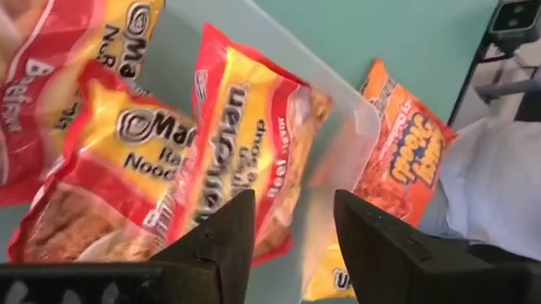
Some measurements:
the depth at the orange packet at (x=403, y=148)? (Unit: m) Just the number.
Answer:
0.262
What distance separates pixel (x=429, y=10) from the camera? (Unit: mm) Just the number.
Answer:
301
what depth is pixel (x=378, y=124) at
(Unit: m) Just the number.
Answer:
0.251
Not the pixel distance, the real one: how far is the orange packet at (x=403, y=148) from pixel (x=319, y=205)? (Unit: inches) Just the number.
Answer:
3.6
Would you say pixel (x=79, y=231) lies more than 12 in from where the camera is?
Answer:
nope
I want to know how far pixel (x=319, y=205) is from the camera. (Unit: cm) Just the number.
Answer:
25.3
